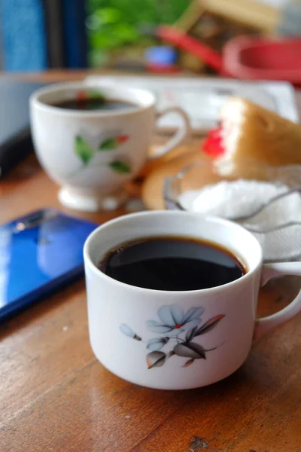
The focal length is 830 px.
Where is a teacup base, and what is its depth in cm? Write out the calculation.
Position in the image: (90, 200)
Edges: (58, 197), (124, 202)
Span in pixels = sqrt((124 - 58)^2 + (202 - 197)^2) = 66 px
Physical span ≈ 4.5 cm
Depth = focal length * physical span / span in pixels = 830 * 4.5 / 66 = 56.6 cm
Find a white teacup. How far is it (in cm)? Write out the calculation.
Position in the image: (95, 141)
Edges: (36, 148), (188, 129)
Span in pixels = sqrt((188 - 36)^2 + (148 - 129)^2) = 153 px
Physical span ≈ 10.0 cm
Depth = focal length * physical span / span in pixels = 830 * 10.0 / 153 = 54.2 cm
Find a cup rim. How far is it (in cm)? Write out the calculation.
Position in the image: (162, 291)
Edges: (83, 251), (261, 258)
Span in pixels = sqrt((261 - 83)^2 + (258 - 251)^2) = 178 px
Physical span ≈ 8.1 cm
Depth = focal length * physical span / span in pixels = 830 * 8.1 / 178 = 37.8 cm
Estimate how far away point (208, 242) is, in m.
0.426
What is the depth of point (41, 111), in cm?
54.0
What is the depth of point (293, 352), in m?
0.423
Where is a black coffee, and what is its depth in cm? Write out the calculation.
Position in the image: (172, 264)
Edges: (100, 262), (243, 267)
Span in pixels = sqrt((243 - 100)^2 + (267 - 262)^2) = 143 px
Physical span ≈ 7.0 cm
Depth = focal length * physical span / span in pixels = 830 * 7.0 / 143 = 40.6 cm
